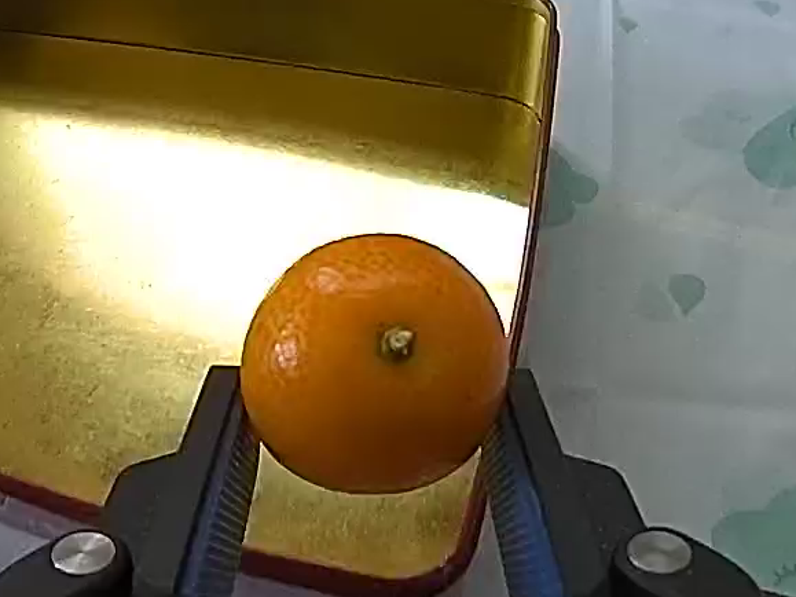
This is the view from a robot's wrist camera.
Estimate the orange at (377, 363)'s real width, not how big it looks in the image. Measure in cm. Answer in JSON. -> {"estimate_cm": 3.3}
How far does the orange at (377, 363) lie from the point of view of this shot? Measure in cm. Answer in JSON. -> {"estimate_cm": 9.7}
